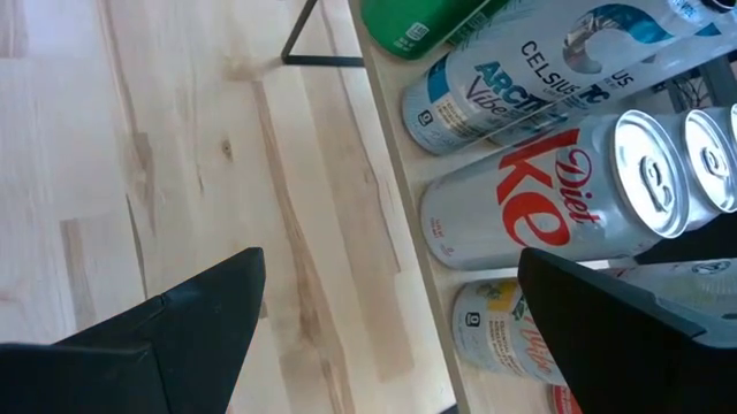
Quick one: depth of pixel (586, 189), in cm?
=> The range from the camera to pixel (586, 189) is 14.7 centimeters.
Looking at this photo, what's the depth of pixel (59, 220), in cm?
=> The camera sees pixel (59, 220) at a depth of 27.0 centimeters.
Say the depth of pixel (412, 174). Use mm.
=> Along the camera's viewing axis, pixel (412, 174) is 251 millimeters out.
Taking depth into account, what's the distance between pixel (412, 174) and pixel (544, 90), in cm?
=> From pixel (412, 174) to pixel (544, 90) it is 9.6 centimeters.
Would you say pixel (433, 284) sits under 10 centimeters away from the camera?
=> no
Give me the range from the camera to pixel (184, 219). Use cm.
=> Pixel (184, 219) sits 31.1 centimeters from the camera.
